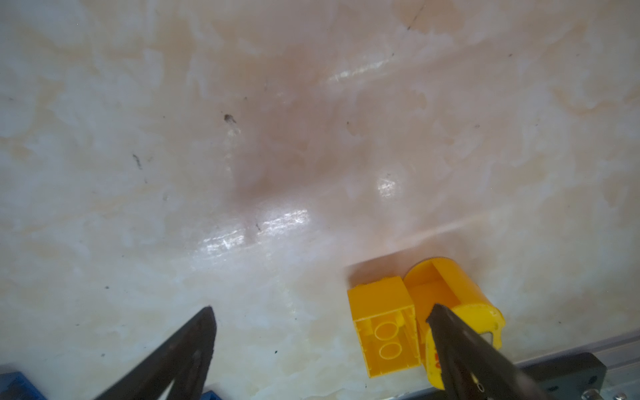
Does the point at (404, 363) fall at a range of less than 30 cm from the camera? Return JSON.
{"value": true}
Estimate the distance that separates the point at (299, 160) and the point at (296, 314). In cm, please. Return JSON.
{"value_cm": 9.3}
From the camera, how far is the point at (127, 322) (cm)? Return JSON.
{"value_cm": 13.3}
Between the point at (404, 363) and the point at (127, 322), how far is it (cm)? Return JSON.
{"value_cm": 16.4}
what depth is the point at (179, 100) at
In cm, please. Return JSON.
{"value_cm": 9.2}
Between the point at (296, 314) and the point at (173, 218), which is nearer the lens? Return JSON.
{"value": "point at (173, 218)"}
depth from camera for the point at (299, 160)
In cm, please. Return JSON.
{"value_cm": 10.5}
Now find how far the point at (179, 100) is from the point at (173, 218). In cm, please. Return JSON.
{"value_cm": 5.3}
